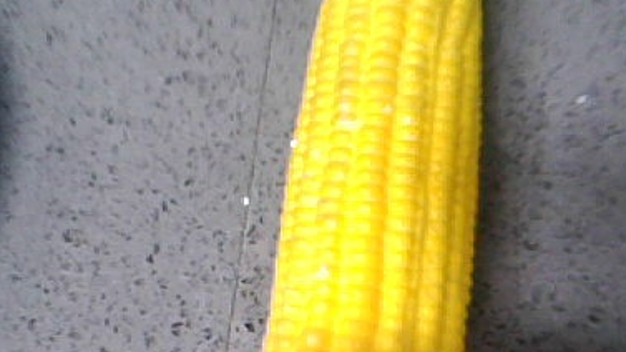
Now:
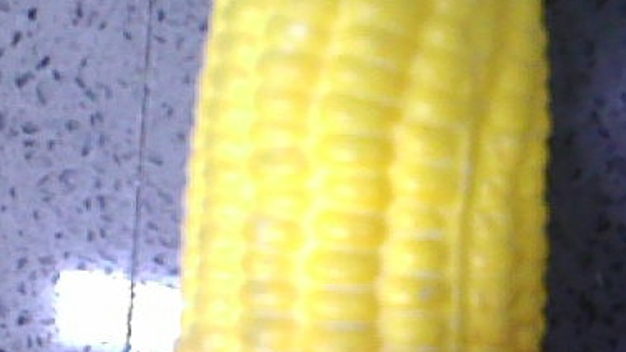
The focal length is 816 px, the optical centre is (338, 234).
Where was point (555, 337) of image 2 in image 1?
[488, 169]
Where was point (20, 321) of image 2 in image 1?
[186, 181]
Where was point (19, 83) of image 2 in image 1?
[197, 54]
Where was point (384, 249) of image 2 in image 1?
[396, 49]
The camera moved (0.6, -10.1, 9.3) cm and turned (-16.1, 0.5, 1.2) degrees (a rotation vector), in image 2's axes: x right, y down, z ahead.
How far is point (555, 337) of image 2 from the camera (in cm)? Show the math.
Match in image 1: (488, 169)
Lens distortion: small
With the camera's turn undone = (488, 169) rotated by (16.1, -0.5, -1.2) degrees = (486, -77)
Parallax in y = -77 - 337 = -414 px
Pixels from centre = -77 - 234 = -311 px
Depth = (focal length * move down - pixels from centre * move ahead) / parallax = (816 * (-10.1) - (-311) * 9.3) / (-414) = (-8241.6 - (-2892.3)) / (-414) = -5349.3 / (-414) = 12.9 cm
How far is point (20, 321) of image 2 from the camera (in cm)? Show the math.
Match in image 1: (186, 181)
Lens distortion: small
With the camera's turn undone = (186, 181) rotated by (16.1, -0.5, -1.2) degrees = (166, -57)
Parallax in y = -57 - 321 = -378 px
Pixels from centre = -57 - 234 = -291 px
Depth = (focal length * move down - pixels from centre * move ahead) / parallax = (816 * (-10.1) - (-291) * 9.3) / (-378) = (-8241.6 - (-2706.3)) / (-378) = -5535.3 / (-378) = 14.6 cm
